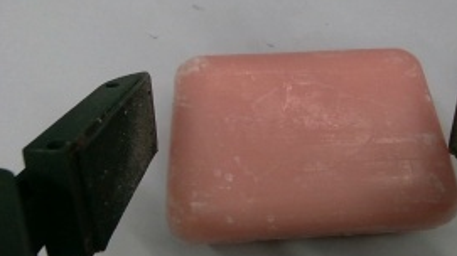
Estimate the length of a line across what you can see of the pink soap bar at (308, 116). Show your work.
True span: about 5.1 cm
Opposite edges: (306, 52), (314, 234)
Span in the image = sqrt((314 - 306)^2 + (234 - 52)^2) = 182 px
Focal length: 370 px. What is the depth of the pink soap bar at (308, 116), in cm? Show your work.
Depth = focal length * true span / span in the image = 370 * 5.1 / 182 = 10.4 cm
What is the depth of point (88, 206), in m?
0.066
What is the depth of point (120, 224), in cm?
11.5
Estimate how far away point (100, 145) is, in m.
0.070
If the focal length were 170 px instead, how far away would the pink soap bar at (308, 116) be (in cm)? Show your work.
Depth = focal length * true span / span in the image = 170 * 5.1 / 182 = 4.8 cm
